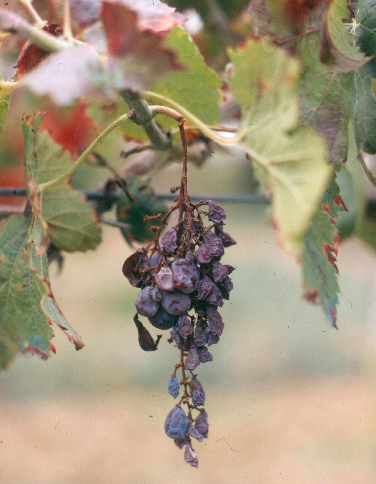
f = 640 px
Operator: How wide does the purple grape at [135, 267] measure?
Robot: 1.2 centimeters
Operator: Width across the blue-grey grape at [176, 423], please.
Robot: 1.2 centimeters
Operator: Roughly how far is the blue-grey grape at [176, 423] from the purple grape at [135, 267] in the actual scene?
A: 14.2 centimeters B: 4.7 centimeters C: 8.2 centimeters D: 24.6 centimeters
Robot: C
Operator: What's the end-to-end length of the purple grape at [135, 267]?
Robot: 1.9 centimeters
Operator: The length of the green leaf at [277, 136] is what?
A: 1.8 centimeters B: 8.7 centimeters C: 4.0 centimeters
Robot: B
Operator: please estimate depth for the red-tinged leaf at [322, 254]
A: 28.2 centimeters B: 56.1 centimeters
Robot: A
